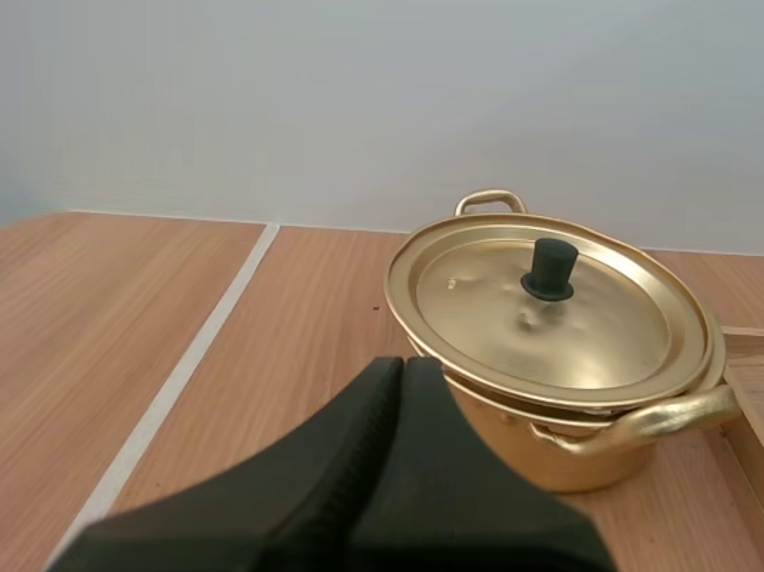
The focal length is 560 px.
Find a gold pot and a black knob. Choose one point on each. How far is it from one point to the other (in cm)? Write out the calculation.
Gold pot: pixel (570, 358), depth ≈ 24.9 cm
Black knob: pixel (550, 269), depth ≈ 27.8 cm
Gap in the image plane ≈ 3.8 cm
Depth gap = 27.8 − 24.9 = 2.9 cm
Distance = √(gap in the image plane² + depth gap²) = √(3.8² + 2.9²) = 4.8 cm
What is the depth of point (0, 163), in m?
0.463
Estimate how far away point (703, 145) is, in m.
0.461
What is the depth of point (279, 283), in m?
0.413
